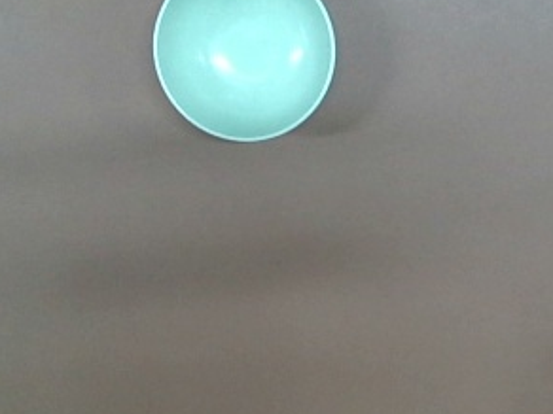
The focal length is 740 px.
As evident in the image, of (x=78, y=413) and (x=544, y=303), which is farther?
(x=78, y=413)

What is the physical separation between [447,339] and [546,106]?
215 millimetres

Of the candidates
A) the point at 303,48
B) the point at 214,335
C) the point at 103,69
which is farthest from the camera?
the point at 214,335

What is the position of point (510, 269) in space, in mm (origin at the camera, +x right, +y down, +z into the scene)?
(197, 53, 601)

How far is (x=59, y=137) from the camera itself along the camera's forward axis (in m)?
0.64

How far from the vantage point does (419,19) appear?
567mm

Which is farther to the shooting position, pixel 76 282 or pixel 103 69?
pixel 76 282

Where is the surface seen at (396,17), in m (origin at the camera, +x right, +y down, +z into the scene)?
(0.095, -0.150, 0.569)

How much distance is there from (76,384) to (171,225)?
0.18 meters

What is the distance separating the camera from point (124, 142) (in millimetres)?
629

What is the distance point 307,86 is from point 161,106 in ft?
0.42

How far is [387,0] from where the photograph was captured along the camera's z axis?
1.862ft

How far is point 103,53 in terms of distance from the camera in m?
0.61

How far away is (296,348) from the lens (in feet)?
2.13

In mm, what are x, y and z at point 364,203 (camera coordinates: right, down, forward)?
(74, -3, 608)

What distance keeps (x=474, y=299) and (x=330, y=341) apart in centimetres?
13.0

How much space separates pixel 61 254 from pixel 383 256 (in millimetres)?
279

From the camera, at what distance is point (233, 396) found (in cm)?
66.8

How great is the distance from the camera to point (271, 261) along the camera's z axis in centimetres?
63.3

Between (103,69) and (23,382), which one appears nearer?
(103,69)

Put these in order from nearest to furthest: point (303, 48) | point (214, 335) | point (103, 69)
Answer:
point (303, 48)
point (103, 69)
point (214, 335)

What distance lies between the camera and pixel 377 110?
0.59 meters

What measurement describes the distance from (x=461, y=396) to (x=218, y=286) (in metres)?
0.23
